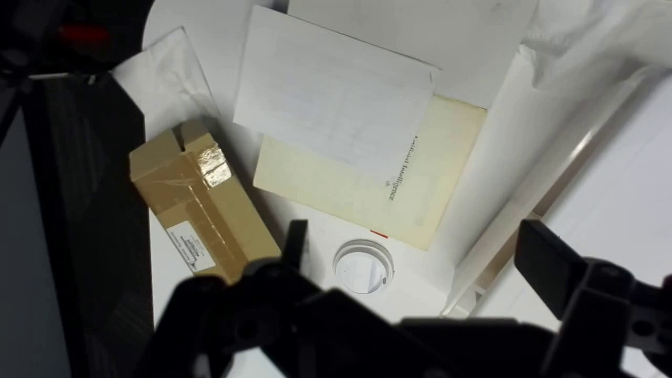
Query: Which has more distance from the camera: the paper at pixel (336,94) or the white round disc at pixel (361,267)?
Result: white round disc
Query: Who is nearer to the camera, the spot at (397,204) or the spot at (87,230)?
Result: spot at (397,204)
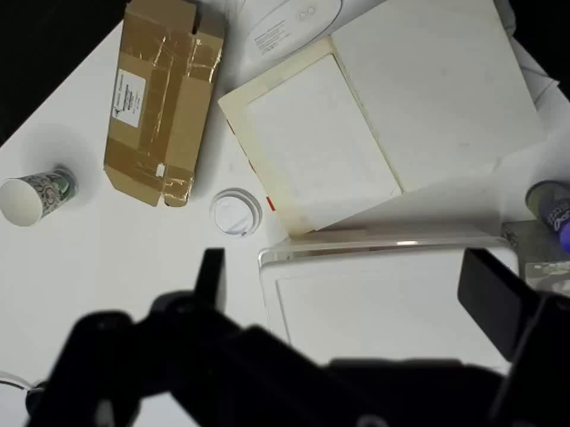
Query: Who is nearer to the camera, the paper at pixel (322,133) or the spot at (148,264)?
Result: paper at pixel (322,133)
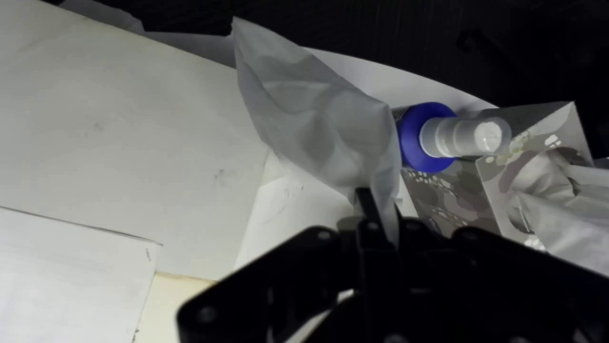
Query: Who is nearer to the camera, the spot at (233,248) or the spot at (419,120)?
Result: spot at (419,120)
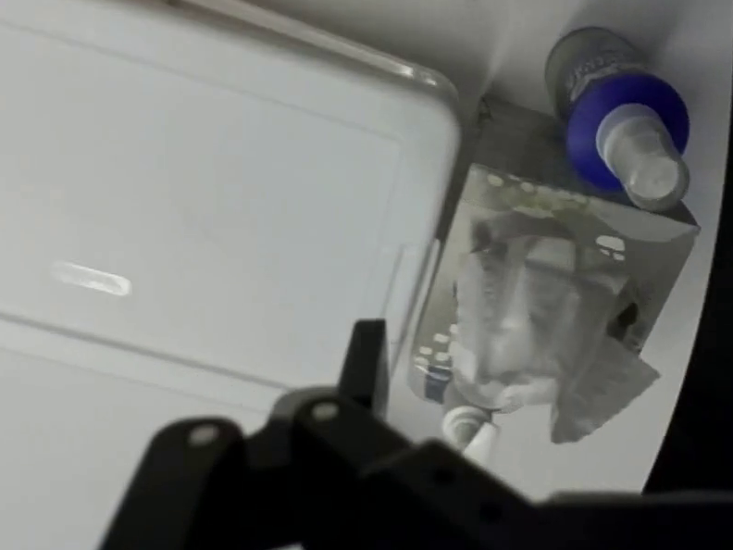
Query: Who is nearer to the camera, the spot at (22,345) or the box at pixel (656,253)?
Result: box at pixel (656,253)
